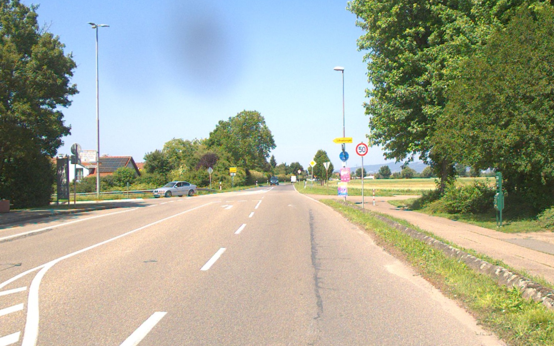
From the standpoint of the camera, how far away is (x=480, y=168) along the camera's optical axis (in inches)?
932

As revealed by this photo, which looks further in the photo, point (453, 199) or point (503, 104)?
point (453, 199)

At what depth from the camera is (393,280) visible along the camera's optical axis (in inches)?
351

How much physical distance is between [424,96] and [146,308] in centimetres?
2703

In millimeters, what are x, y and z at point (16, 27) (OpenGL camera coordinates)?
(-13315, 7075, -32737)

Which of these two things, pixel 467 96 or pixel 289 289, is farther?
pixel 467 96

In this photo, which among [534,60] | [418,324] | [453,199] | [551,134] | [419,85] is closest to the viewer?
[418,324]

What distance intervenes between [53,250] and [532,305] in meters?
10.4

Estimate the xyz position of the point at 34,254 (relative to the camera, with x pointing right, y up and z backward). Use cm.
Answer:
(-496, -159, -1310)

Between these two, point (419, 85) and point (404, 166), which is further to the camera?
point (404, 166)

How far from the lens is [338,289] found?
27.2 ft

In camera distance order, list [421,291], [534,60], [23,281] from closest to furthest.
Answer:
1. [421,291]
2. [23,281]
3. [534,60]

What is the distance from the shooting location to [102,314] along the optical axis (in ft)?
22.5

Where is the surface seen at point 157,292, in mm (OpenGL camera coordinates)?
(-1525, -1452, -8081)

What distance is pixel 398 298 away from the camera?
7562 millimetres

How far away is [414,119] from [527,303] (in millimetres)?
25778

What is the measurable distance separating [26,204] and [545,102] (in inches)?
1082

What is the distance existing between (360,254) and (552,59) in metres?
12.7

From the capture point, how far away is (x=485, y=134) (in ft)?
67.9

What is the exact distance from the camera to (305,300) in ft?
24.7

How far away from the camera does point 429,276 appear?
357 inches

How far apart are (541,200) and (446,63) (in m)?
6.90

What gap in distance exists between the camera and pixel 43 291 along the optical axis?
846 cm
